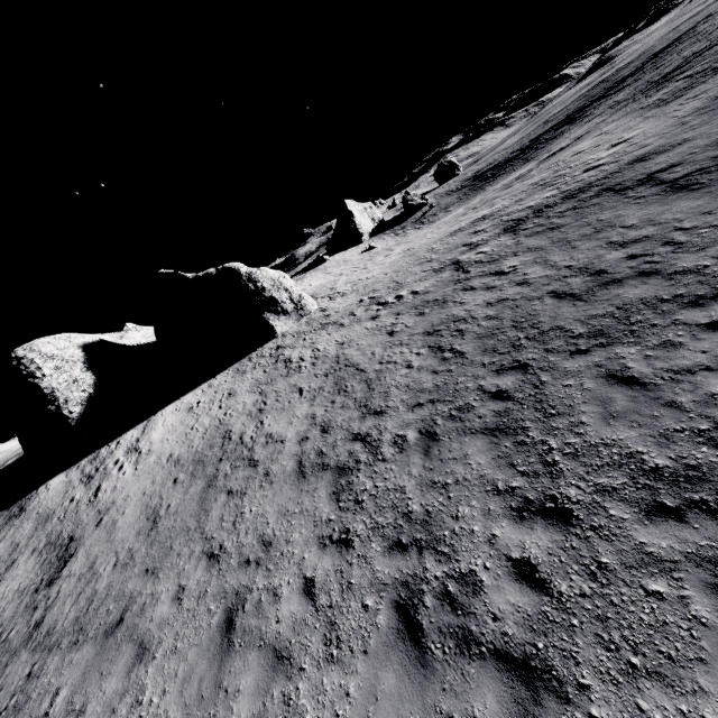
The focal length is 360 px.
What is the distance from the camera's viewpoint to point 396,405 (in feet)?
35.0

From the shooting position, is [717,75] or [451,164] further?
[451,164]

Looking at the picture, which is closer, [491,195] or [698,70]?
[698,70]

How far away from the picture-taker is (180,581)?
9234 millimetres

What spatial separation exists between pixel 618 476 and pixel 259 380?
16.4m

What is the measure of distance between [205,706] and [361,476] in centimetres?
491

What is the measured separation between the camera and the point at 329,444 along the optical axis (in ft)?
35.6

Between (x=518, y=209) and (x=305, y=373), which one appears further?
(x=518, y=209)

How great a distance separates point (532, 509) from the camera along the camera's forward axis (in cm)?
586

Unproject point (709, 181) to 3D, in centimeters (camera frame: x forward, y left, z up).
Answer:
(1080, -1054, 535)

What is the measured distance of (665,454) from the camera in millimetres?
5395

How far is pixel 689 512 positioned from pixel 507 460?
8.73 ft

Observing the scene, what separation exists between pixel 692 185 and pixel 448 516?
12.9 m

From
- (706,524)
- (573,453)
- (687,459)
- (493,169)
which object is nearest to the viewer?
(706,524)

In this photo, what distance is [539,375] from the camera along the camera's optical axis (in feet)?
27.3

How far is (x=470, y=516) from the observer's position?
638cm

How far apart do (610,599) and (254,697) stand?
222 inches

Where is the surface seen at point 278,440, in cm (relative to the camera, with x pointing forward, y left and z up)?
(1274, 285, -289)

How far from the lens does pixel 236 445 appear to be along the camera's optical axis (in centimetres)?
1405

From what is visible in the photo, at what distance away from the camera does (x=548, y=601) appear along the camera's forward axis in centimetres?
473

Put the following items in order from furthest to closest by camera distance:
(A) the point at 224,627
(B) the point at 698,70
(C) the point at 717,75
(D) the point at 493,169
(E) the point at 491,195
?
1. (D) the point at 493,169
2. (E) the point at 491,195
3. (B) the point at 698,70
4. (C) the point at 717,75
5. (A) the point at 224,627

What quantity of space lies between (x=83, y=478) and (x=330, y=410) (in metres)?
15.0

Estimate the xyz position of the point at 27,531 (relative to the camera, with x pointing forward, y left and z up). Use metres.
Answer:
(16.23, 14.99, -7.79)
